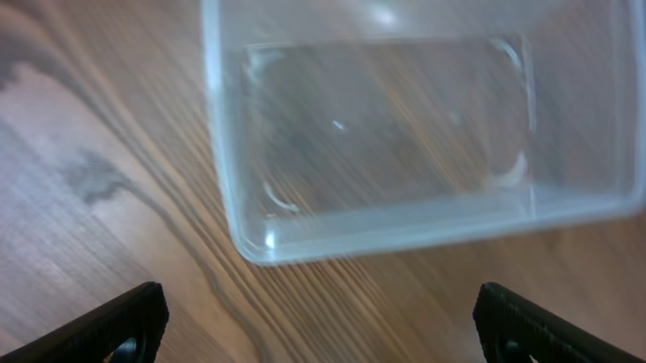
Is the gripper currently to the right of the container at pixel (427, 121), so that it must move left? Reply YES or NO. NO
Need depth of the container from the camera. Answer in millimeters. 327
